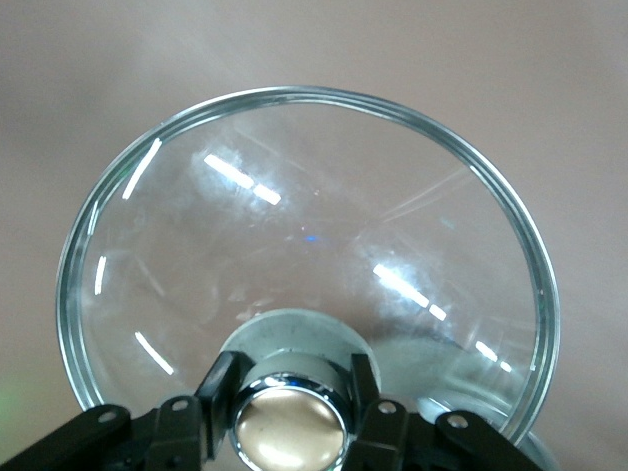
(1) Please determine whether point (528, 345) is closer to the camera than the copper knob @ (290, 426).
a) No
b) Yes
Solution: a
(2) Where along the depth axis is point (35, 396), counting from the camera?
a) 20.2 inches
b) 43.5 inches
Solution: a
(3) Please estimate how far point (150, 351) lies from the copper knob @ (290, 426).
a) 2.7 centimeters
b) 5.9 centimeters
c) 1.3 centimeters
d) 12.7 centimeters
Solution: d
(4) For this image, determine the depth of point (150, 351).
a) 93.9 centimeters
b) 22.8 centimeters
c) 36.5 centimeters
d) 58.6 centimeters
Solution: b
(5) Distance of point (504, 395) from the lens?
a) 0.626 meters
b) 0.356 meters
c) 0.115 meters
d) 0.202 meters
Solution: d
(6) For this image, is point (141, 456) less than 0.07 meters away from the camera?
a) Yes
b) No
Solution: b
